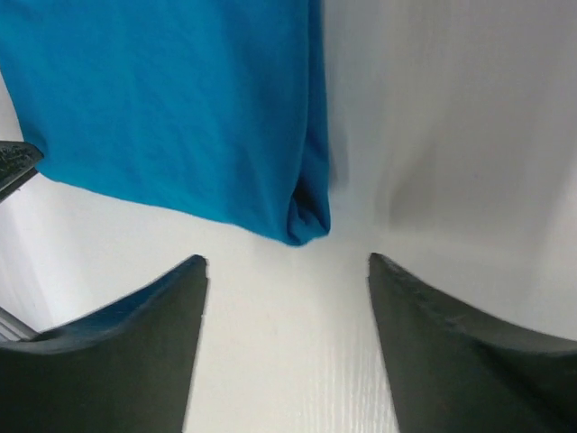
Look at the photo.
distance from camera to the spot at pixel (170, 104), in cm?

19.1 centimetres.

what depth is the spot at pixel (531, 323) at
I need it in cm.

13.7 centimetres.

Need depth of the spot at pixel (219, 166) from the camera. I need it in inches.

7.3 inches.

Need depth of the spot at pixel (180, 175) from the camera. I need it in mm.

205 millimetres.

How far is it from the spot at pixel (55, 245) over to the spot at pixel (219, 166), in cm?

26.4 centimetres.

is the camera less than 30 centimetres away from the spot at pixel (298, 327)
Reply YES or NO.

YES.

